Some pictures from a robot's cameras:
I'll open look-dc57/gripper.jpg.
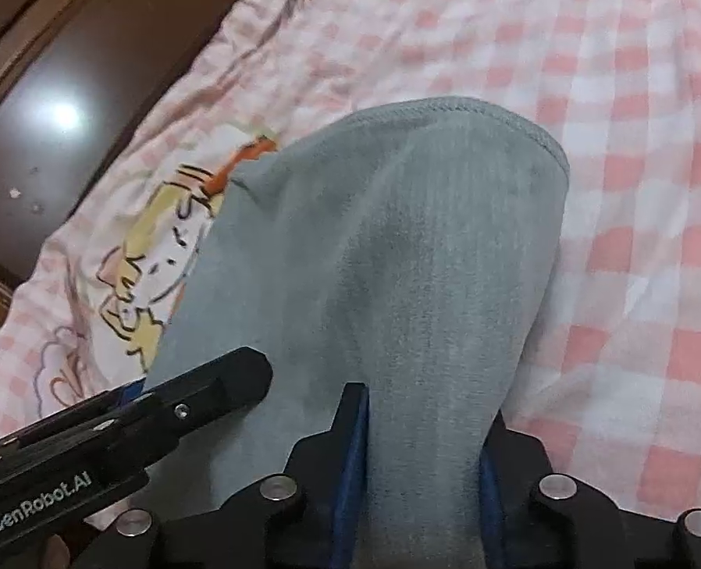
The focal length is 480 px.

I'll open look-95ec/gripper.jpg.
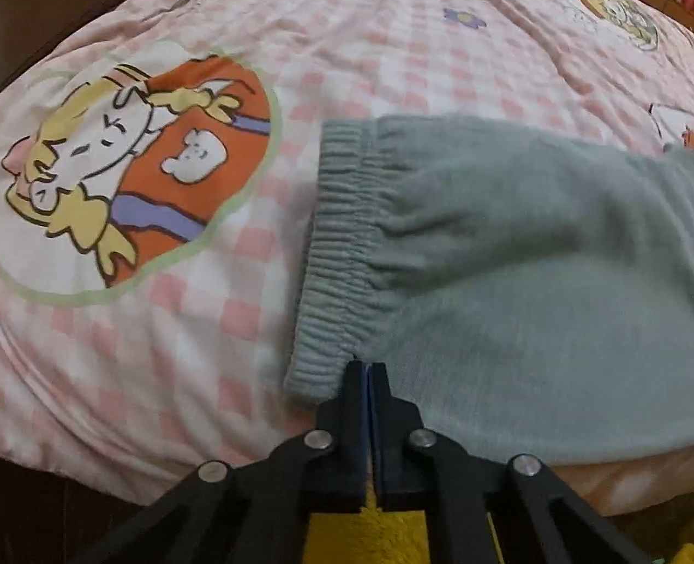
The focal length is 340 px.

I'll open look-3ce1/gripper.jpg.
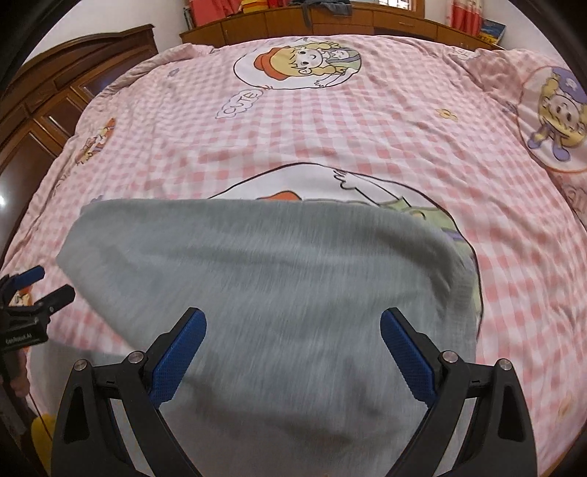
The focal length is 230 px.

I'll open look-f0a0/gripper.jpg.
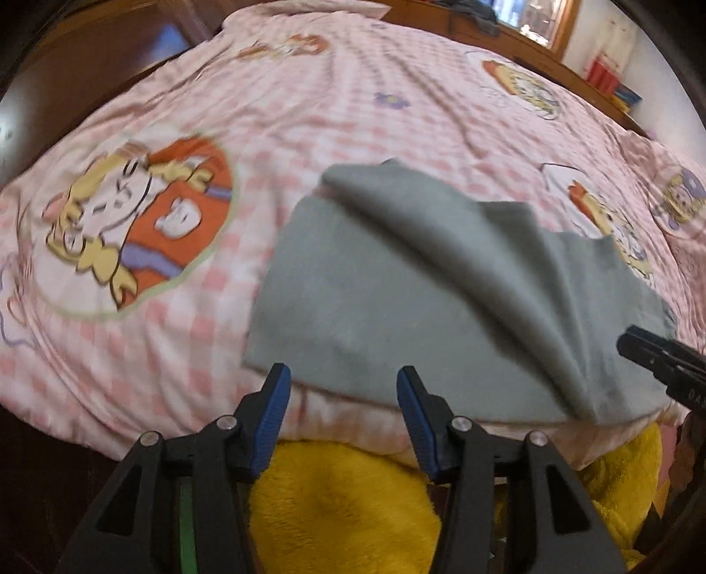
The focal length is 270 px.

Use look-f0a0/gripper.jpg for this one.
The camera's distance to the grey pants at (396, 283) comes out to 17.6 cm.
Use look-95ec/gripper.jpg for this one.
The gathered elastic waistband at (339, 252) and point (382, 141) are 5.4 cm apart.
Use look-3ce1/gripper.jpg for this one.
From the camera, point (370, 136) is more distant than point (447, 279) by 13.5 cm.
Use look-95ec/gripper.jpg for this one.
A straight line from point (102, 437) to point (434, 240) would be 20.5 cm long.
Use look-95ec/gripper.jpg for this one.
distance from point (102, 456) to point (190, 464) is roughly 7.4 cm
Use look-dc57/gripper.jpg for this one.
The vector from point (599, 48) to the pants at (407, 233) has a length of 15.5 cm.
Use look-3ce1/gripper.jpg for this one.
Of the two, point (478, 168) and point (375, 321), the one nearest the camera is point (375, 321).
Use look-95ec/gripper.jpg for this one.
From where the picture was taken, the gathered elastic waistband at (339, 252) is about 12.6 cm away.
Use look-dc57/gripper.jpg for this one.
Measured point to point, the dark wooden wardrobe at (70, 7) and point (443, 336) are 76.0 cm apart.
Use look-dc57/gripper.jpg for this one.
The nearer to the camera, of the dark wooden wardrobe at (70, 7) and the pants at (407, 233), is the pants.
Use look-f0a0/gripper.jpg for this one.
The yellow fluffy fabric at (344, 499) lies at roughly 14.1 cm from the camera.
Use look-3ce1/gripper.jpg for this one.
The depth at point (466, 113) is 33.6 cm.
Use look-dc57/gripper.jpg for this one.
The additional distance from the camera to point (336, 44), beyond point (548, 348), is 24.9 cm.
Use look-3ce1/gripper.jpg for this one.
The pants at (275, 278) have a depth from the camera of 19.3 cm.
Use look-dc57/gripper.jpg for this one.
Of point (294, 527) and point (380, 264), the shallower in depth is point (294, 527).
